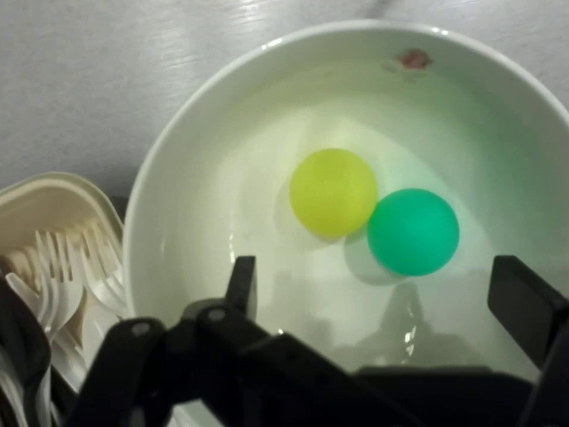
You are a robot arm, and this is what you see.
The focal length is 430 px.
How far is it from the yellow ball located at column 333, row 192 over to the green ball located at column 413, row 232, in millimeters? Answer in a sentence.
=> Measured in 3D, the distance from the yellow ball located at column 333, row 192 to the green ball located at column 413, row 232 is 38 mm.
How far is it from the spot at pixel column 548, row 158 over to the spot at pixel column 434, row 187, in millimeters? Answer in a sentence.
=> Measured in 3D, the distance from the spot at pixel column 548, row 158 to the spot at pixel column 434, row 187 is 55 mm.
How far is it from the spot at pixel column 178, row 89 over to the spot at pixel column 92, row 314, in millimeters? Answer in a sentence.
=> Measured in 3D, the distance from the spot at pixel column 178, row 89 to the spot at pixel column 92, row 314 is 131 mm.
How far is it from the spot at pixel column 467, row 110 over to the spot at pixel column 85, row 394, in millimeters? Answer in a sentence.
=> Measured in 3D, the distance from the spot at pixel column 467, row 110 to the spot at pixel column 85, row 394 is 157 mm.
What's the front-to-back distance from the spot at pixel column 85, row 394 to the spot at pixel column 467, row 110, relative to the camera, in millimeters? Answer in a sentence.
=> Relative to the camera, the spot at pixel column 467, row 110 is deeper than the spot at pixel column 85, row 394 by 80 mm.
